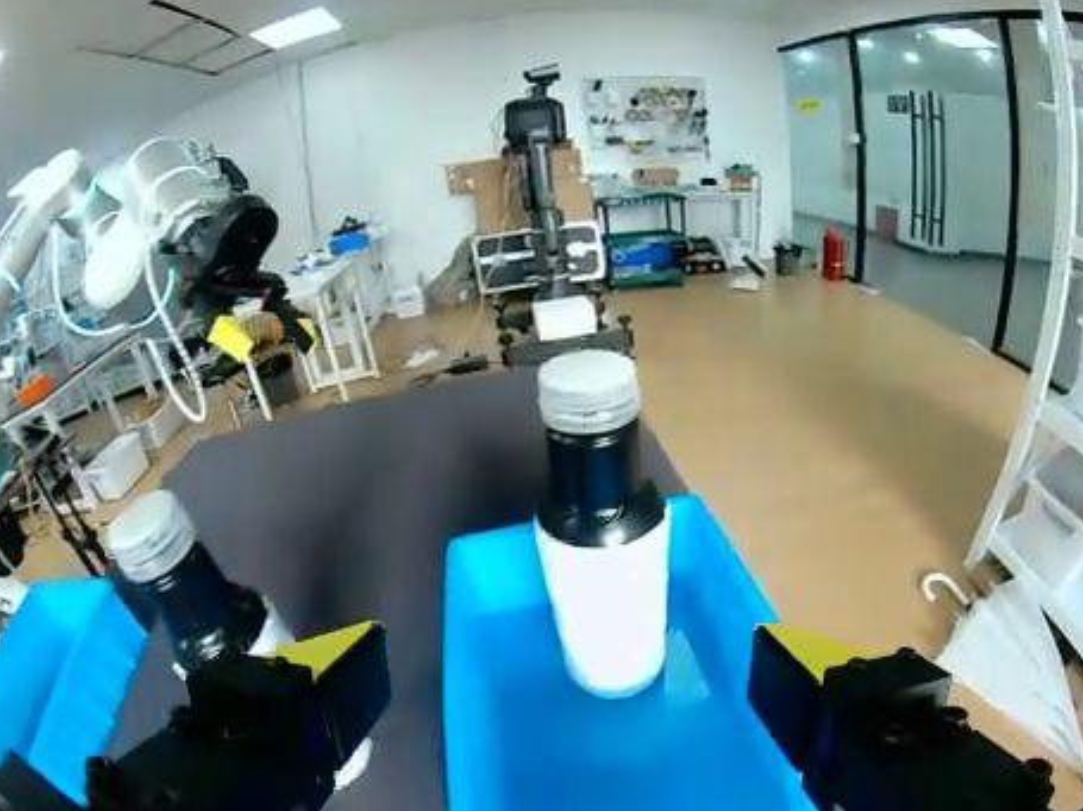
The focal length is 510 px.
For the grey cap at column 589, row 388, the width is 3.8 cm.
For the bottle at column 601, row 524, the width is 5.8 cm.
The direct distance between the grey cap at column 589, row 388 and the bottle at column 601, row 524 works out to 6.0 cm.
The bottle at column 601, row 524 sits 21.1 cm from the camera.
